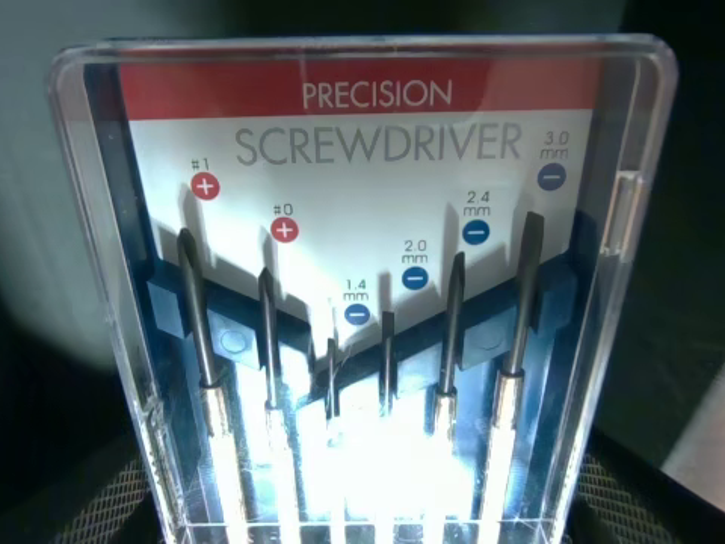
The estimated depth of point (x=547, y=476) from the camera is nine centimetres.
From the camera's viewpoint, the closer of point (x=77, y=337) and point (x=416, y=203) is point (x=416, y=203).
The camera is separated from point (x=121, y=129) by seven centimetres.
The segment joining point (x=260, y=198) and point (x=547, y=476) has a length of seven centimetres.
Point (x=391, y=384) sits eight centimetres from the camera.
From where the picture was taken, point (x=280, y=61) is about six centimetres away.
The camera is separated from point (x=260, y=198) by seven centimetres.
